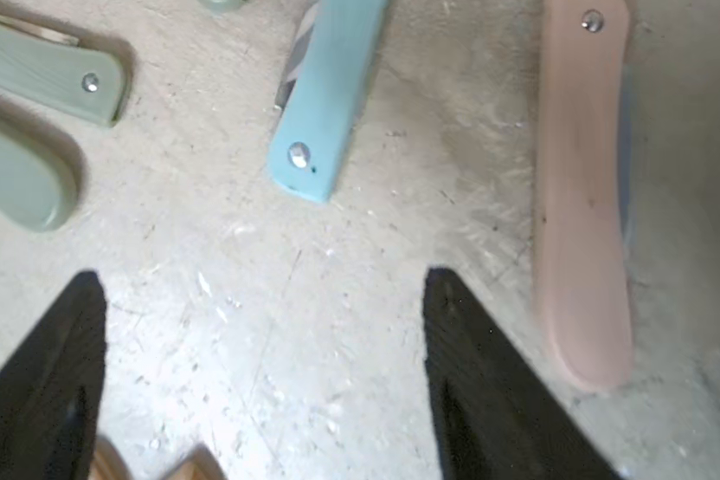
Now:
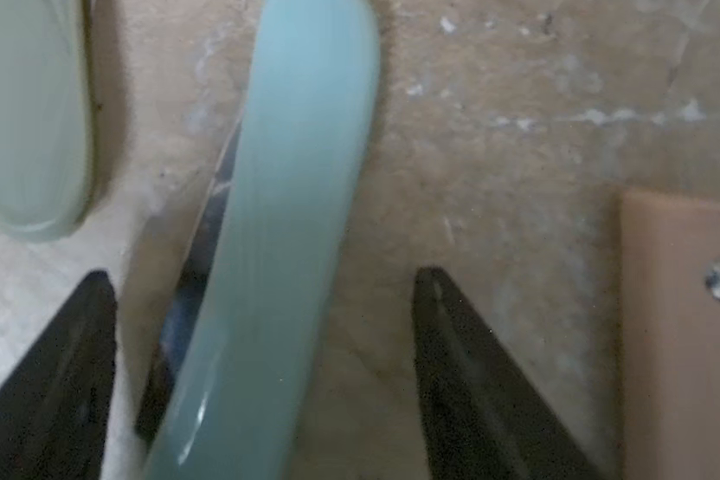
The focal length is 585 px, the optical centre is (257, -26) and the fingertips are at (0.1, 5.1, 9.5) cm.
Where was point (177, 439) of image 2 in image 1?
[298, 99]
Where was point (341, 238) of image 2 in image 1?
[384, 4]
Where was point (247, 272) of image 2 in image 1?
[333, 21]
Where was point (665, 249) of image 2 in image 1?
[561, 6]
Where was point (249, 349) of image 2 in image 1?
[334, 52]
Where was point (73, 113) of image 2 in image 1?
out of view
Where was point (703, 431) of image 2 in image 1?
[576, 98]
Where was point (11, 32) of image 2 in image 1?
out of view
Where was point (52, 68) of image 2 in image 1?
out of view
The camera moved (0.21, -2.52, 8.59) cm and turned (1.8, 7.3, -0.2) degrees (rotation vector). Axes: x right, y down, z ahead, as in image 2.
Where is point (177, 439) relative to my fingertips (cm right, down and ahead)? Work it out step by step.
Match in image 1: (298, 99)
Lens distortion: small
With the camera's turn undone = (298, 99) rotated by (-1.8, -7.3, 0.2) degrees = (223, 118)
Disparity in y = 118 - 439 = -321 px
Pixels from centre = 118 - (-26) = 144 px
Depth = (focal length · move down - pixels from centre · move ahead) / disparity = (585 · (-2.52) - 144 · 8.59) / (-321) = (-1474.2 - 1236.96) / (-321) = -2711.16 / (-321) = 8.4 cm
Right of the camera ≈ -1.2 cm
Down from the camera ≈ 6.3 cm
Offset = (right, down, depth) - fingertips = (-1.2, 6.3, 8.4) - (0.1, 5.1, 9.5) = (-1.3, 1.2, -1.1) cm
Between the fingers? yes
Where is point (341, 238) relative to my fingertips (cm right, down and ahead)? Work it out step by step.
Match in image 1: (384, 4)
Lens distortion: small
With the camera's turn undone = (384, 4) rotated by (-1.8, -7.3, 0.2) degrees = (308, 22)
Disparity in y = 22 - 238 = -216 px
Pixels from centre = 22 - (-26) = 48 px
Depth = (focal length · move down - pixels from centre · move ahead) / disparity = (585 · (-2.52) - 48 · 8.59) / (-216) = (-1474.2 - 412.32) / (-216) = -1886.52 / (-216) = 8.7 cm
Right of the camera ≈ 1.2 cm
Down from the camera ≈ 3.7 cm
Offset = (right, down, depth) - fingertips = (1.2, 3.7, 8.7) - (0.1, 5.1, 9.5) = (1.1, -1.4, -0.8) cm
Between the fingers? maybe
